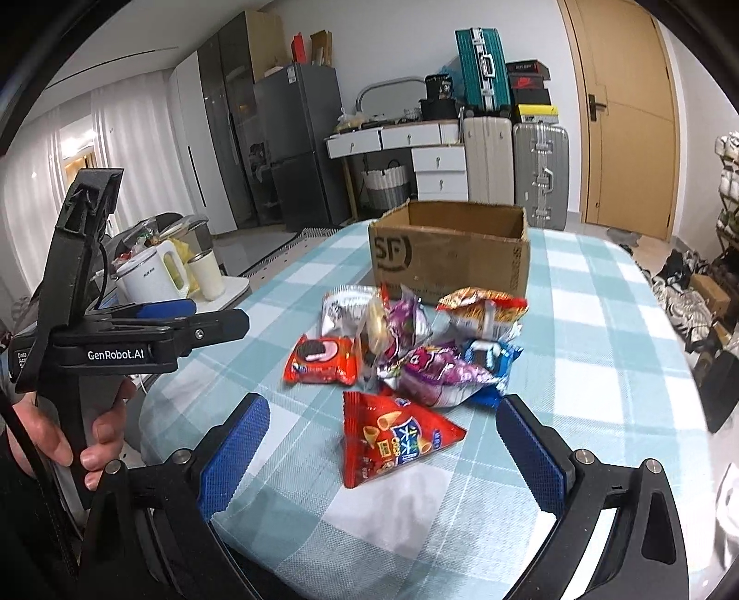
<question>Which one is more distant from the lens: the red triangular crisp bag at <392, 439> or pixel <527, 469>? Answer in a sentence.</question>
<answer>The red triangular crisp bag at <392, 439> is further away.</answer>
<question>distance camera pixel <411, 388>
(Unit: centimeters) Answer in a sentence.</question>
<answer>I'd estimate 23.8 cm.</answer>
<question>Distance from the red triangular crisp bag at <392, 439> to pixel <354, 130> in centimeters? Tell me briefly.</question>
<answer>Looks like 226.4 cm.</answer>
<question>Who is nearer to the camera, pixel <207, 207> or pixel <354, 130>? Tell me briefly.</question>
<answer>Should be pixel <354, 130>.</answer>
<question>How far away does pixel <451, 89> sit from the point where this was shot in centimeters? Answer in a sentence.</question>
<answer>Pixel <451, 89> sits about 142.4 cm away.</answer>
